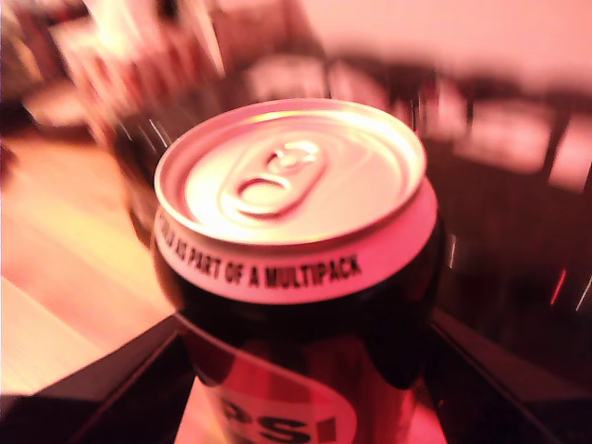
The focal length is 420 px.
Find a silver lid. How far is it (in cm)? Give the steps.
Location: (294, 171)
Edge pixels: (156, 172), (424, 172)
Span in pixels = 424 − 156 = 268 px
Physical span ≈ 5.4 cm
Depth = focal length × physical span ÷ span in pixels = 420 × 5.4 ÷ 268 = 8.5 cm
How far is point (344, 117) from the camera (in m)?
0.098
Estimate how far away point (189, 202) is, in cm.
8.3
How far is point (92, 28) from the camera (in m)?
0.466
